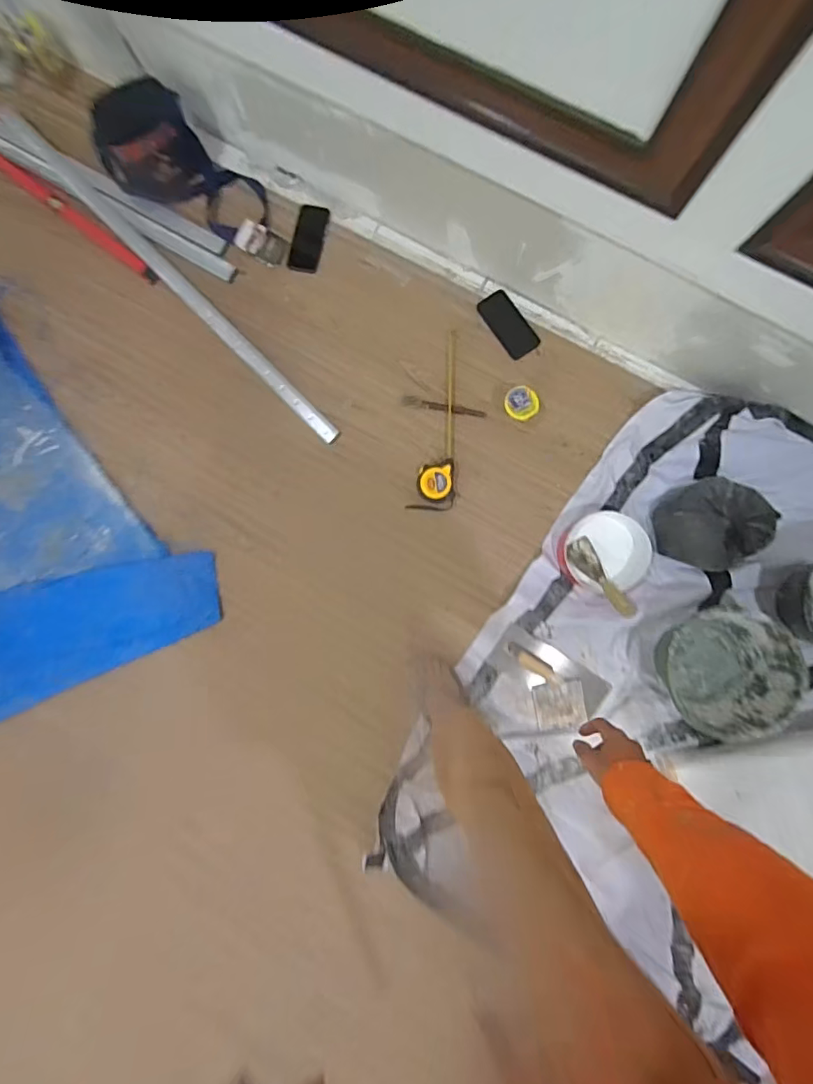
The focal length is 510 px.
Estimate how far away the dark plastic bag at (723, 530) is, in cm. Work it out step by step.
Endpoints: (649, 518), (780, 518)
Actual size ≈ 27.5 cm
Apparent size = 780 - 649 = 131 px
Distance from the camera = focal length * actual size / apparent size = 510 * 27.5 / 131 = 107.1 cm
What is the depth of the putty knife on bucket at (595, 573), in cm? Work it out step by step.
Endpoints: (569, 541), (623, 616)
Actual size ≈ 20.3 cm
Apparent size = sqrt((623 - 569)^2 + (616 - 541)^2) = 92 px
Distance from the camera = focal length * actual size / apparent size = 510 * 20.3 / 92 = 112.5 cm
